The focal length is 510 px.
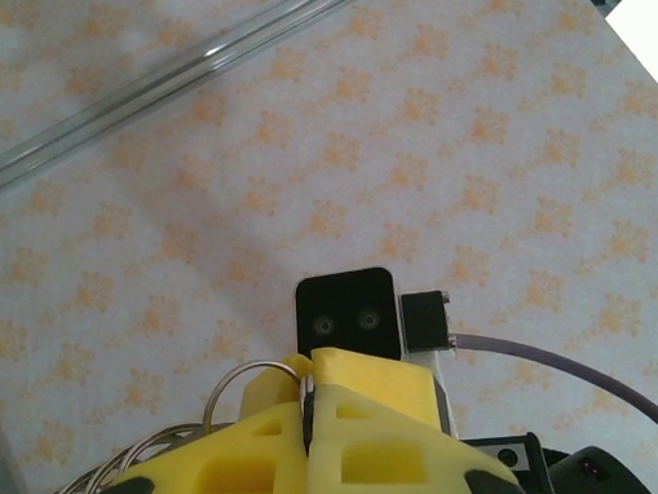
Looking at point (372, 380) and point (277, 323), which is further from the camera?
point (277, 323)

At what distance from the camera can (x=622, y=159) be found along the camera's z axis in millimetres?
664

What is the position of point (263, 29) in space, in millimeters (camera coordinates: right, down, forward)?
(-88, -292, 665)

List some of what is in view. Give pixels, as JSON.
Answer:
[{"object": "keyring", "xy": [232, 376]}]

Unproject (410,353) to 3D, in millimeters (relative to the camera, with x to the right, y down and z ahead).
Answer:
(31, 41, 200)

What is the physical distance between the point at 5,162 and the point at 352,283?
61.2 centimetres

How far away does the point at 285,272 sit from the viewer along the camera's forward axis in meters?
0.65

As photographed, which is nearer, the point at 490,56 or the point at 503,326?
the point at 503,326

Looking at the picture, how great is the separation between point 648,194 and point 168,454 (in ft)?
2.40

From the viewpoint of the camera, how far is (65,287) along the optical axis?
0.64 meters

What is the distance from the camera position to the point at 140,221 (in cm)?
65.1

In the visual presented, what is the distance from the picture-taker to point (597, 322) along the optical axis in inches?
25.21

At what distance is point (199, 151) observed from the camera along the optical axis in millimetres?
665

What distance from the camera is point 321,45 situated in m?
0.69

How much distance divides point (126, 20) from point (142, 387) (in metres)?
0.43

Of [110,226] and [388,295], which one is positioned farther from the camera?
[110,226]

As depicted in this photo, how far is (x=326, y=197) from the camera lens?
0.66 meters

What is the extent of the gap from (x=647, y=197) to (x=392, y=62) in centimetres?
36.8
